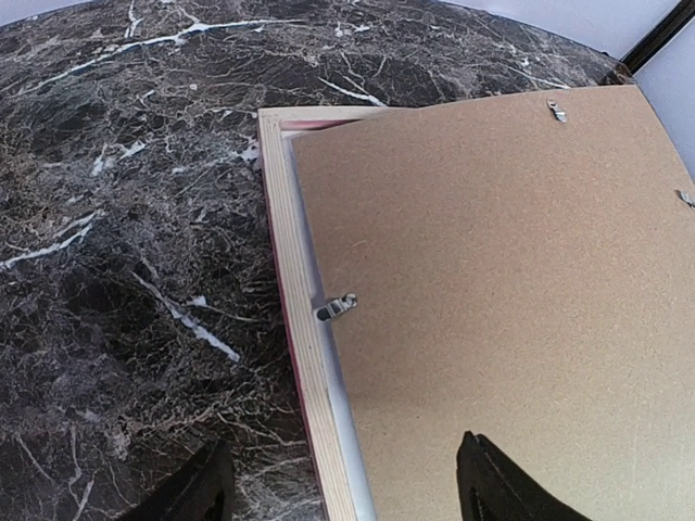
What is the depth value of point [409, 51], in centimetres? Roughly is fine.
Roughly 33 cm.
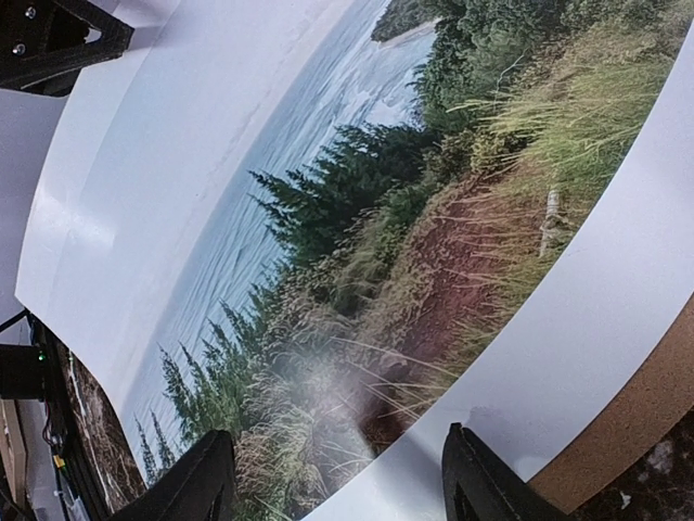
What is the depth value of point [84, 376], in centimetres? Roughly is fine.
Roughly 26 cm.
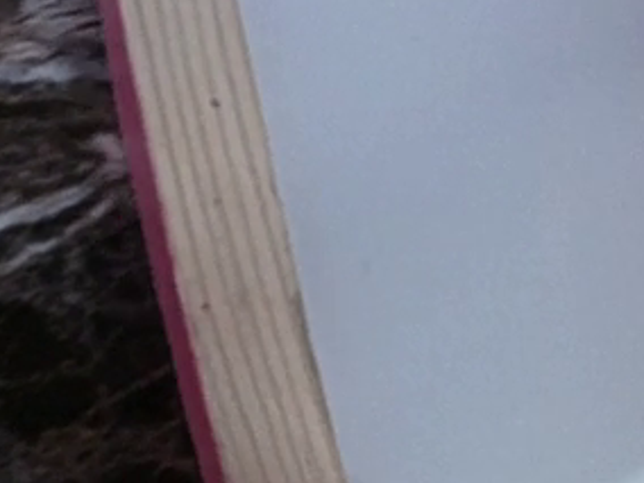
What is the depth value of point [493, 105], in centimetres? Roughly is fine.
Roughly 12 cm.
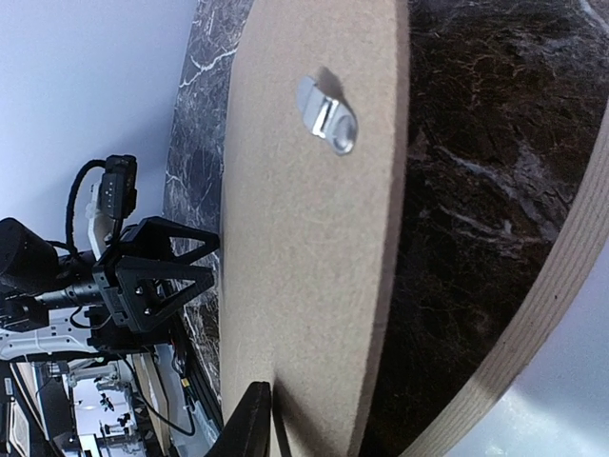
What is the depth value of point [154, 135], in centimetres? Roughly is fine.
Roughly 56 cm.
